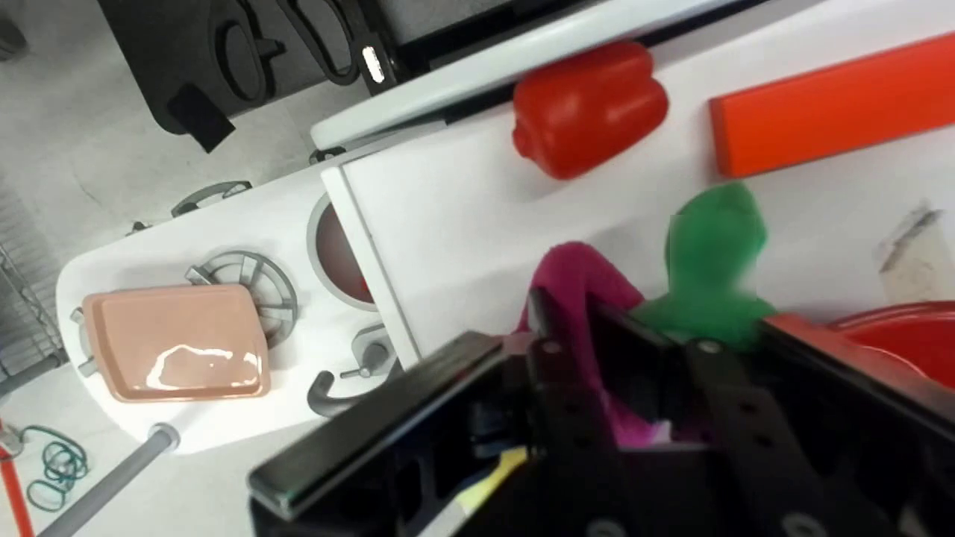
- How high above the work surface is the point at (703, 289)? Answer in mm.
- 71 millimetres.
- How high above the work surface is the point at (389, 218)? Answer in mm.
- 0 millimetres.
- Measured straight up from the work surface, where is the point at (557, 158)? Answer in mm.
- 32 millimetres.
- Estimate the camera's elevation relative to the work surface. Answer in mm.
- 217 millimetres.
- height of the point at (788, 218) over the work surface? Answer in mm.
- 0 millimetres.
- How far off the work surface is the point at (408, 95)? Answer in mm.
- 39 millimetres.
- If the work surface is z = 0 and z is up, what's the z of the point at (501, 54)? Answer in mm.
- 47 millimetres.
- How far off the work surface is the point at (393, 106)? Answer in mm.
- 36 millimetres.
